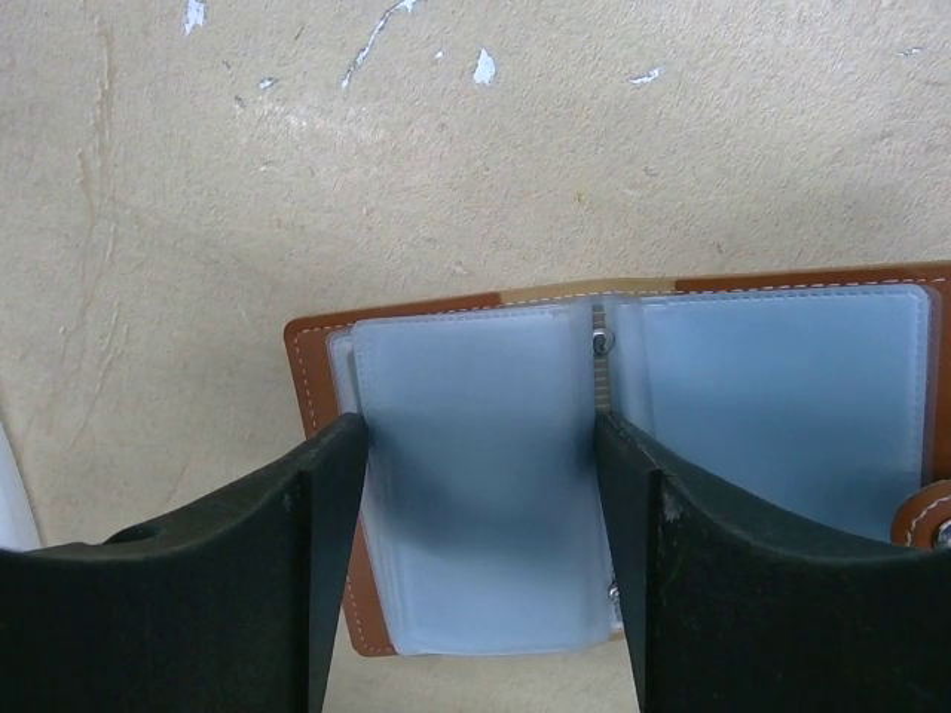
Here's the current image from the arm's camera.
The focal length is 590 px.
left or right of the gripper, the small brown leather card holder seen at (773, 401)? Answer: right
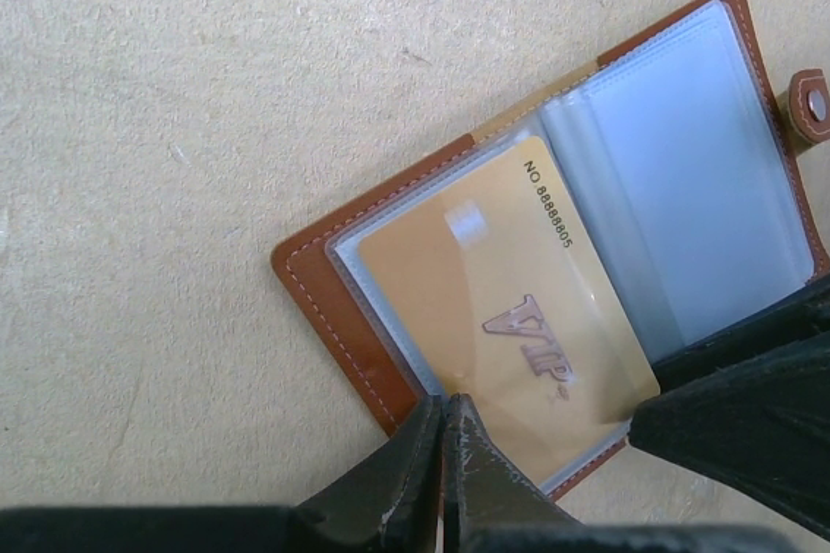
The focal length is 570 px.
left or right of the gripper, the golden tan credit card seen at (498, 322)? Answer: right
